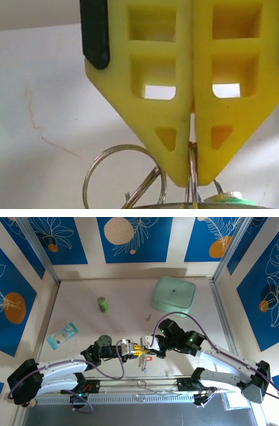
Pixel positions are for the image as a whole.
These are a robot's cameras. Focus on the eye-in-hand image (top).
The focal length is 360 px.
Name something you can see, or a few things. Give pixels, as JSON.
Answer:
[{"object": "keyring", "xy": [87, 194]}, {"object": "small split ring", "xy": [193, 171]}]

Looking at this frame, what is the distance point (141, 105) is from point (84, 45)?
0.75 inches

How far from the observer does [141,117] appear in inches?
3.37

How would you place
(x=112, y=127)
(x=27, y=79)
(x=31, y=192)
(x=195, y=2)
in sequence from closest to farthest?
(x=195, y=2)
(x=31, y=192)
(x=112, y=127)
(x=27, y=79)

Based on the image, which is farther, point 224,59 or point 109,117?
point 109,117

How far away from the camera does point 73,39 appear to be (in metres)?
0.587

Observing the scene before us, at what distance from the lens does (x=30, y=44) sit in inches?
23.61

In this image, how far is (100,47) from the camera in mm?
83

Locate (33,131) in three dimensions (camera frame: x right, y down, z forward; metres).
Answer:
(-0.121, 0.031, 0.419)

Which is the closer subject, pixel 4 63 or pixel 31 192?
pixel 31 192

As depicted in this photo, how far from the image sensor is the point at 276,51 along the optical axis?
0.078 metres

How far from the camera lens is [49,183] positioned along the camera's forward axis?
1.150 ft

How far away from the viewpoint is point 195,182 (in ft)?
0.286

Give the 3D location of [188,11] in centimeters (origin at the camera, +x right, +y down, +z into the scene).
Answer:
(1.1, -2.1, 7.8)

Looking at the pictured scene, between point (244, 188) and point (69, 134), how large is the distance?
0.656ft

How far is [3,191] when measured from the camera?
35.4 cm

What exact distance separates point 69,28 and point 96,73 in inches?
22.11

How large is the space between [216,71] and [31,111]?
393 millimetres
